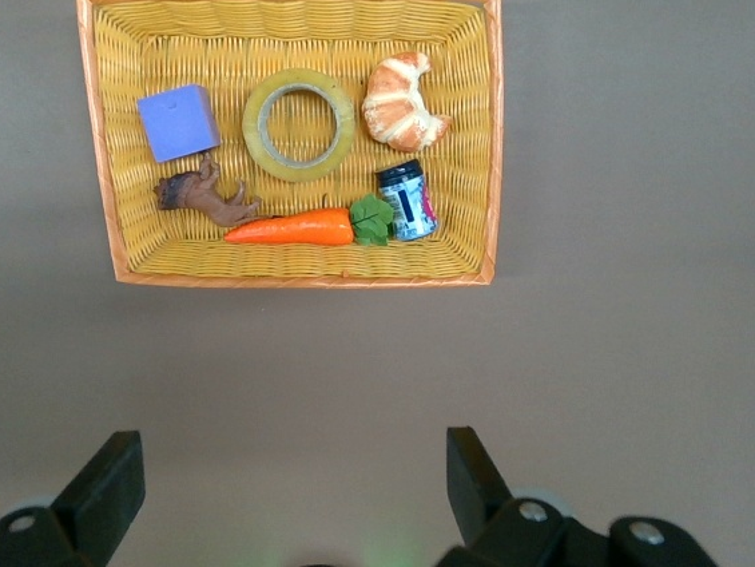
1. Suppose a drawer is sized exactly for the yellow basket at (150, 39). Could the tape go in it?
yes
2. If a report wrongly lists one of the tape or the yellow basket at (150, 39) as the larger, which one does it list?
the tape
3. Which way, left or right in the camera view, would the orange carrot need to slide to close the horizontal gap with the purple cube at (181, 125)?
left
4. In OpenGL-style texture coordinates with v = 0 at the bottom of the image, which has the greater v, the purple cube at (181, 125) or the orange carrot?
the purple cube
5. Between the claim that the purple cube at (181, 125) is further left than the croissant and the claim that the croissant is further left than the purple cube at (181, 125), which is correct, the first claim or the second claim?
the first claim
